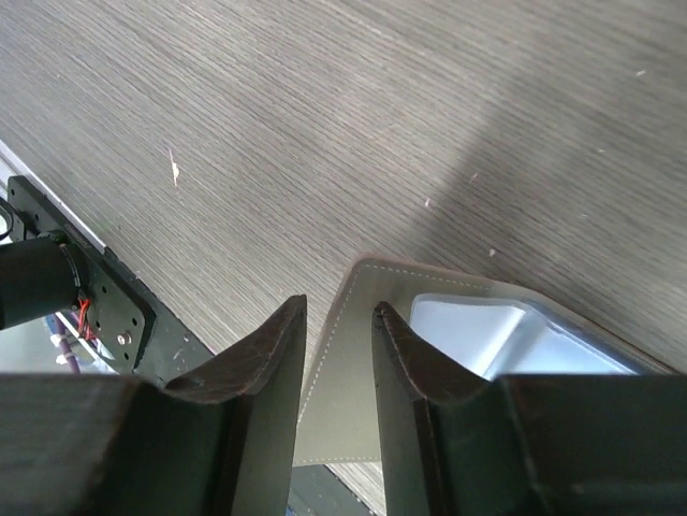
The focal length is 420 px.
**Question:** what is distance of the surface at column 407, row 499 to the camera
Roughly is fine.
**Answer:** 3 in

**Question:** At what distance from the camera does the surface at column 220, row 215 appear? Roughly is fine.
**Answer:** 10 in

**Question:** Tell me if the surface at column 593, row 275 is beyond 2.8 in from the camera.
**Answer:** yes

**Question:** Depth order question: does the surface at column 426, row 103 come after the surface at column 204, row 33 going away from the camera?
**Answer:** no

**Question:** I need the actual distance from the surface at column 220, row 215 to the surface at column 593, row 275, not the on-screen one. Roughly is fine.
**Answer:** 8 in

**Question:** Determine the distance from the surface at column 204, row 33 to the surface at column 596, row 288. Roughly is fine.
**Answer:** 9 in

